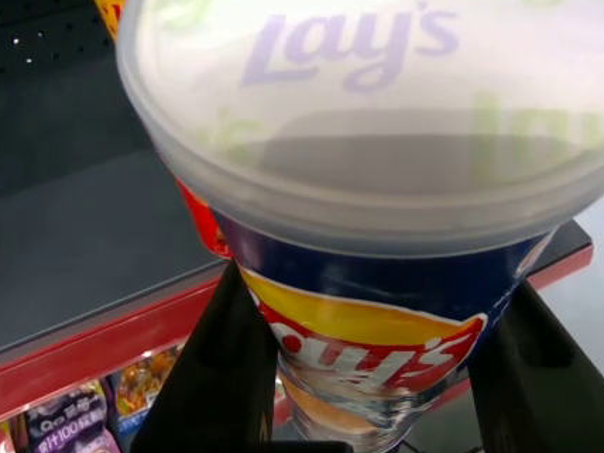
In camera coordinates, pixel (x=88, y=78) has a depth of 47.3 cm.
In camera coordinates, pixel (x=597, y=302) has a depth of 122.5 cm.
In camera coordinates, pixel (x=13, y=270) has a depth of 34.4 cm.
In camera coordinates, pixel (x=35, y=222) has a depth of 37.0 cm.
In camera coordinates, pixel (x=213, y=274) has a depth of 32.6 cm.
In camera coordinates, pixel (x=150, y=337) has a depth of 32.5 cm.
